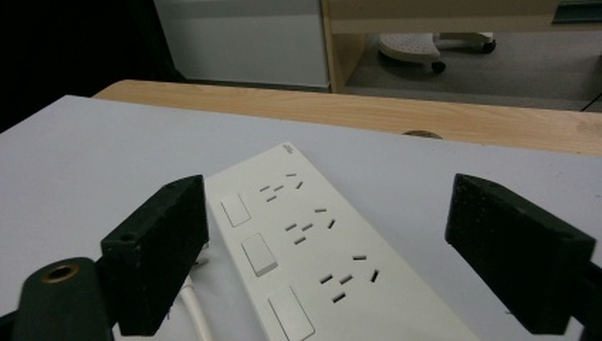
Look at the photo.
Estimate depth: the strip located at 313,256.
18.4 cm

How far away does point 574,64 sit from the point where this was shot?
142.6 cm

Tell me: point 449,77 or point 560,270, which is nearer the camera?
point 560,270

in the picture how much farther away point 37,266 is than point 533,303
17.1 cm

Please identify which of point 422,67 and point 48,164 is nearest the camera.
point 48,164

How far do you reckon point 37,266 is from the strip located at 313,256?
22.9 cm

